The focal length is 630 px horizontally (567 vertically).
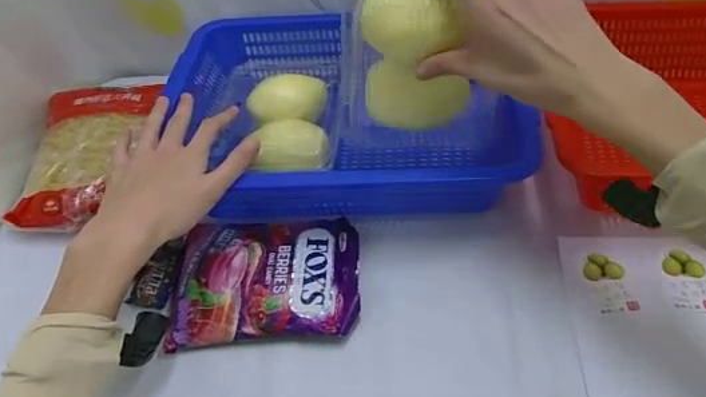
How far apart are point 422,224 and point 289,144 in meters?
0.150

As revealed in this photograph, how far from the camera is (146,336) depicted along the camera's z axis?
49.2 centimetres

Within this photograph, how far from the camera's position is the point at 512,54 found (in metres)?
0.376

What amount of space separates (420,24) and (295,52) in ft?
1.003

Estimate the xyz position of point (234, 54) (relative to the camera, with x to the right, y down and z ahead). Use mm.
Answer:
(-132, -178, 695)

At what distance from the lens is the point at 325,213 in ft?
1.981

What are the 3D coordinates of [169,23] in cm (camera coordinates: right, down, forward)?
(-21.9, -23.2, 74.4)

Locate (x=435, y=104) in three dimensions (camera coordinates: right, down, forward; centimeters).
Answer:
(6.7, -8.5, 50.4)

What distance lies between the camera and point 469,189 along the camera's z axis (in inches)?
22.76

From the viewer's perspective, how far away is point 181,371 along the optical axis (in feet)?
1.778

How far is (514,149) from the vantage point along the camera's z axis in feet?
1.763

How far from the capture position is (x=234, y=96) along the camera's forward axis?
2.241 feet

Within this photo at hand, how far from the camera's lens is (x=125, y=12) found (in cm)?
72.9

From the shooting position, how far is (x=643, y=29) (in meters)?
0.660

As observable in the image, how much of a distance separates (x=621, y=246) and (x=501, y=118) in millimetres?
164

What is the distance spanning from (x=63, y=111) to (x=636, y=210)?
590 mm

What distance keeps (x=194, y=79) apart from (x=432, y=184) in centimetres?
27.1
